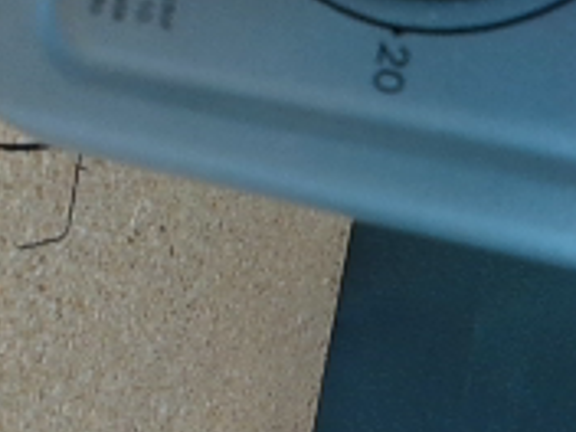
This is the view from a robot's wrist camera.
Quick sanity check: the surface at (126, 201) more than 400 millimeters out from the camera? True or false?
False

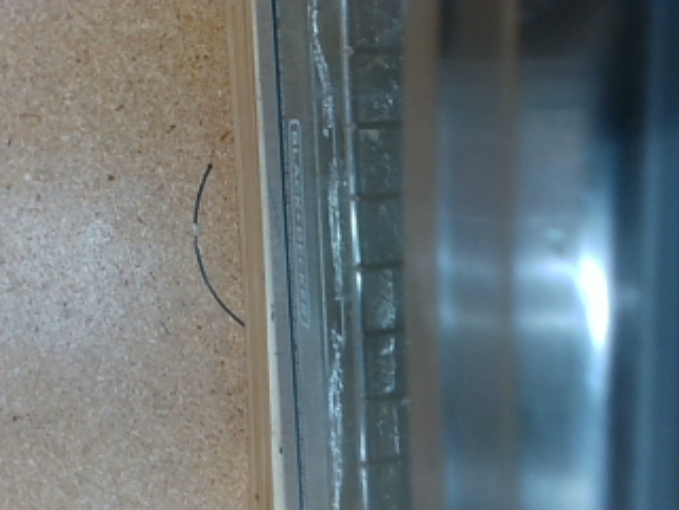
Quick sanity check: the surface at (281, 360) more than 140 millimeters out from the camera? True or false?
True

